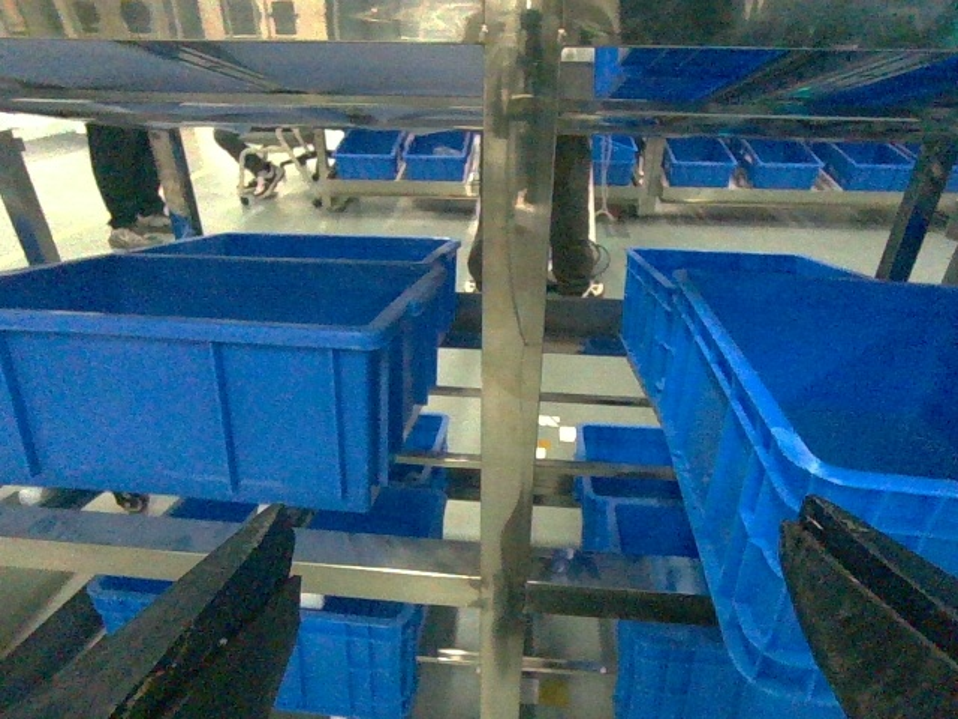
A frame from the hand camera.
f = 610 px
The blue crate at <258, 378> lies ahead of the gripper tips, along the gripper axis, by 352 mm.
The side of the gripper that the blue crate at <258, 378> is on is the left.
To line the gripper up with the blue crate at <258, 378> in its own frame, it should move 198 mm left and 186 mm down.
